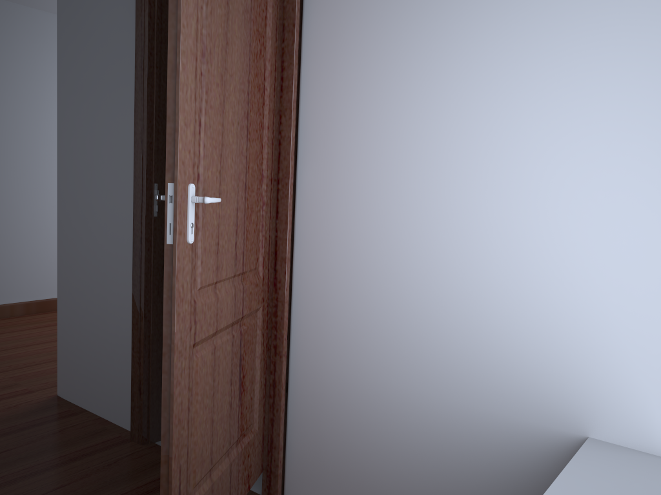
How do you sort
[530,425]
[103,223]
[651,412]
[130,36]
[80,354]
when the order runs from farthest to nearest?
[80,354] > [103,223] > [130,36] > [530,425] > [651,412]

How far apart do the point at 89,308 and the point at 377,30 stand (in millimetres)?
1910

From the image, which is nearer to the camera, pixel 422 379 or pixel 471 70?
pixel 471 70

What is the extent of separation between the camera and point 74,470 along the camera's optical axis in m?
2.21

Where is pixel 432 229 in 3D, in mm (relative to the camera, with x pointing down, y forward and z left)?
(-50, 1621, -288)

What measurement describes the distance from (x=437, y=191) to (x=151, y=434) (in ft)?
5.54

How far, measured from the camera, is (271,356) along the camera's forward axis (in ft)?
6.42

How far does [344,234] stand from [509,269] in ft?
1.76

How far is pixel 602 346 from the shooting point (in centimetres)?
136

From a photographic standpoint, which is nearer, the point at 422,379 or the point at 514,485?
the point at 514,485

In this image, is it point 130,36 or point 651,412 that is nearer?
point 651,412

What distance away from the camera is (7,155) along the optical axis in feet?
14.7

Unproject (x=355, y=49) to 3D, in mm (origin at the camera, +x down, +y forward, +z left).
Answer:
(-605, 1750, -76)

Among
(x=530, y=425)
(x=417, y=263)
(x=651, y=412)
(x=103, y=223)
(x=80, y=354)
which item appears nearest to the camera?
(x=651, y=412)

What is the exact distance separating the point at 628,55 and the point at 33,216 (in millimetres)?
4611

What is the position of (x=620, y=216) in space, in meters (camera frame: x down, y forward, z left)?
(-0.07, 1.33, -0.67)

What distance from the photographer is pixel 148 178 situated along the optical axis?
92.7 inches

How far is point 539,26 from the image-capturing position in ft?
4.64

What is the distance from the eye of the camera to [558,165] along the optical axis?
4.61 ft

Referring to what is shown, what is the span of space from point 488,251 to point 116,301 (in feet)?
5.83

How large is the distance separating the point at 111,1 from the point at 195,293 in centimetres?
174

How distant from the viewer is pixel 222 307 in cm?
155

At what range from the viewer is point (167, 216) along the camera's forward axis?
128cm
